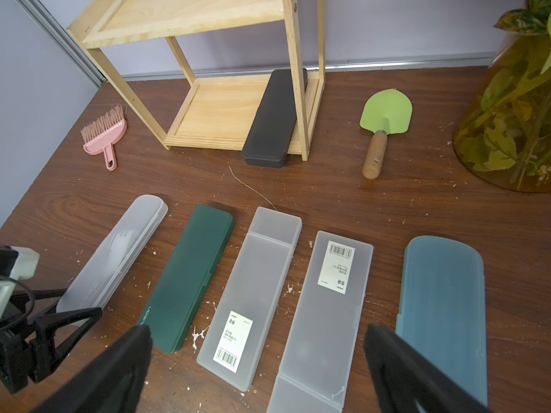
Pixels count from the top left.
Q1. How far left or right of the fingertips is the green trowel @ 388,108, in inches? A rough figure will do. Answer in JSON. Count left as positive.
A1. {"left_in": -9}

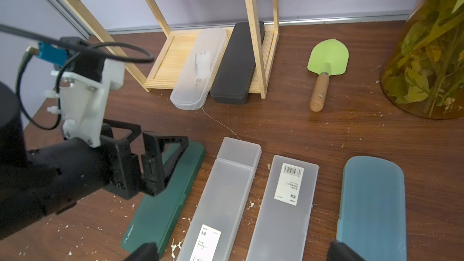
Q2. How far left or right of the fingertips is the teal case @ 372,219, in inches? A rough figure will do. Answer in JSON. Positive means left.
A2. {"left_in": -7}

